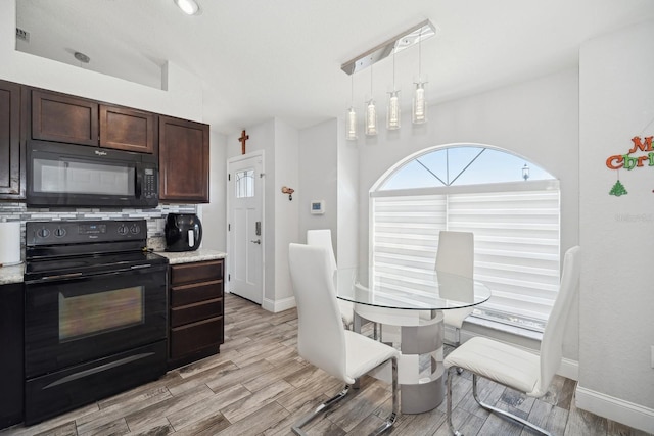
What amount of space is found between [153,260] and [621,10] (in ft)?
11.6

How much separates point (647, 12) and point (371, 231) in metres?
2.89

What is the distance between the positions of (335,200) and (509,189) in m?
1.89

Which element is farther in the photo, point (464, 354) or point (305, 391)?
point (305, 391)

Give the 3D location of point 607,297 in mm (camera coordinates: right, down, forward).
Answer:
(1897, 539, 1968)

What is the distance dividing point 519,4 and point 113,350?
3470mm

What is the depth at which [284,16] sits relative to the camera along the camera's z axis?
191 cm

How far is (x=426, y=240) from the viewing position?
3.37m

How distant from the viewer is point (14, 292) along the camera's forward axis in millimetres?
1730

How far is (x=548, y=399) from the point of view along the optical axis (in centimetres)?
211

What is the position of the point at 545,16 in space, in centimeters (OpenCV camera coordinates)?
(137, -127, 183)

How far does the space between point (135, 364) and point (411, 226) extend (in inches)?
117

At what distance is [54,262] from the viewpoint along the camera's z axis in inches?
80.0

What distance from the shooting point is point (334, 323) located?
154 centimetres

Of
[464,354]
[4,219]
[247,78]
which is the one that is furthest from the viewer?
[247,78]

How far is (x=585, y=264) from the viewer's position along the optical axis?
6.72 feet

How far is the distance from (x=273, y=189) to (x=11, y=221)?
8.02ft

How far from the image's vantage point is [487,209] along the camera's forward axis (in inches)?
115

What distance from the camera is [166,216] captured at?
9.34ft

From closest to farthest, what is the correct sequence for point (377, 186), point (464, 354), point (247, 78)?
point (464, 354), point (247, 78), point (377, 186)

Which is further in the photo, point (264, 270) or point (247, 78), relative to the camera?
point (264, 270)

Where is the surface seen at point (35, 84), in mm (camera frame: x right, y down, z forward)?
(-2140, -982, 2135)

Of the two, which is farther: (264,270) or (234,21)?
(264,270)
